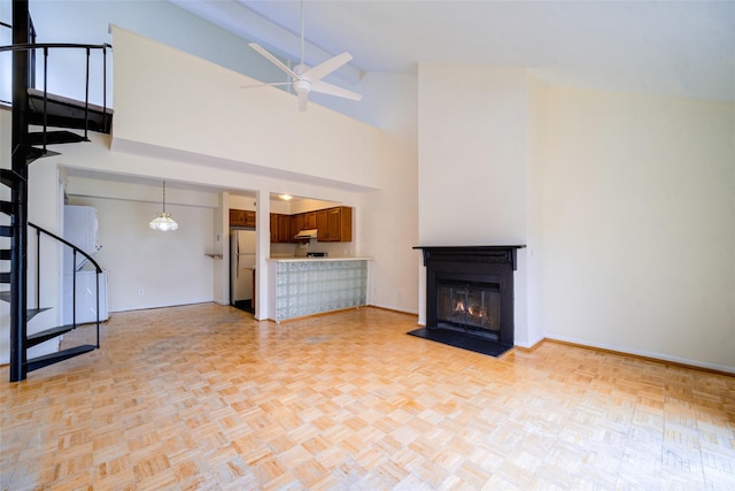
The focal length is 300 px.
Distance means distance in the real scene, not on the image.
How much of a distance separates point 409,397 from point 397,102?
16.7 feet

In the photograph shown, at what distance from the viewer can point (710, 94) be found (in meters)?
2.80

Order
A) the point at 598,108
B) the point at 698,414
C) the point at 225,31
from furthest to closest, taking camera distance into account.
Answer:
the point at 225,31 → the point at 598,108 → the point at 698,414

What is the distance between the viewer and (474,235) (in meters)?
4.02

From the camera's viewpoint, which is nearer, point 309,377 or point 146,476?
point 146,476

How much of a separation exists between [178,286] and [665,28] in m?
7.86

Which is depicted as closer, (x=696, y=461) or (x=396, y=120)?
(x=696, y=461)

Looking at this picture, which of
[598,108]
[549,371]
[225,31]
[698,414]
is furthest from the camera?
[225,31]

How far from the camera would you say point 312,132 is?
475cm

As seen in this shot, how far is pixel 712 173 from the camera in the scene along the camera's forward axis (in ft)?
9.55

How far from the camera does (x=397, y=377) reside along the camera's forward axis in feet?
9.16

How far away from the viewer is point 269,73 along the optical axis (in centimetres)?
628

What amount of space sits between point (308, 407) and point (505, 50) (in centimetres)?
410

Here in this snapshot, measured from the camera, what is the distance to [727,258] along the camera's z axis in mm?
2848

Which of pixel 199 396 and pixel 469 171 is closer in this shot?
pixel 199 396

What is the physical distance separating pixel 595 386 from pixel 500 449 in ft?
4.74

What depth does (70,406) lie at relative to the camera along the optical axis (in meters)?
2.28

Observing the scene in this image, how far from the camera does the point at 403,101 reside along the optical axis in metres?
5.55

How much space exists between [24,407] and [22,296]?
1.05m

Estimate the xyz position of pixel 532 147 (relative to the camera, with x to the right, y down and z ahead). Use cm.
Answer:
(206, -122, 371)

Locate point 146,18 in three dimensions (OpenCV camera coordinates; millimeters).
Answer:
(-3622, -3706, 4867)

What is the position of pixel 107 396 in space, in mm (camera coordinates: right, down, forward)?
(-2131, 1232, 2434)

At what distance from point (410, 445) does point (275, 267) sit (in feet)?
11.9
